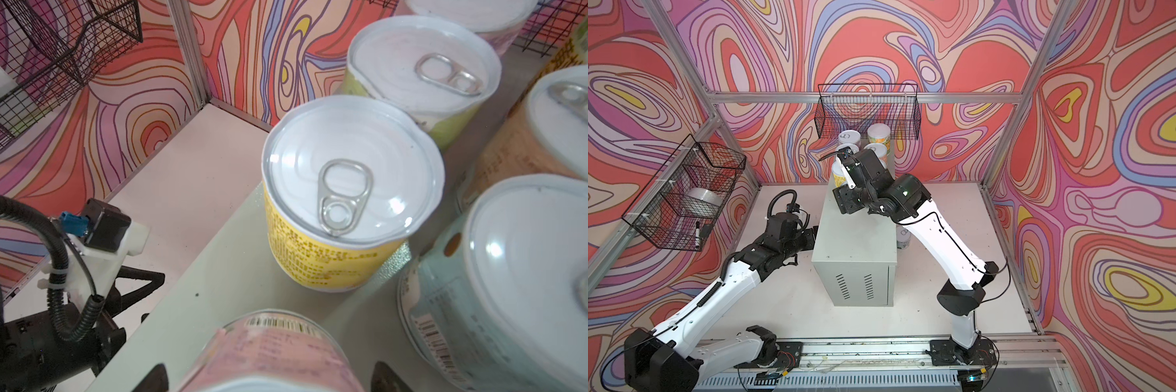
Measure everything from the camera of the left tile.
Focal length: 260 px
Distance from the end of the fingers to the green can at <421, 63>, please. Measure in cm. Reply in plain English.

The gap from the gripper tips to the green can at <421, 63> is around 16.2cm.

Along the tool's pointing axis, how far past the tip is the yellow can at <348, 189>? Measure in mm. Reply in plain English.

Looking down the gripper's axis, the fingertips are behind the yellow can at <348, 189> by 42mm.

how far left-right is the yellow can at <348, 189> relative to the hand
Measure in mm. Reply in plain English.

The side offset from the fingertips to the yellow can at <348, 189> works out to 36mm to the right.

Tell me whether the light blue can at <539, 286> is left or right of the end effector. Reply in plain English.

For alignment with the light blue can at <539, 286>, the direction of travel is right.

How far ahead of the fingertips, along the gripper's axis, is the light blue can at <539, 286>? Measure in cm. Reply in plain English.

The approach depth from the fingertips to the light blue can at <539, 286> is about 0.7cm.

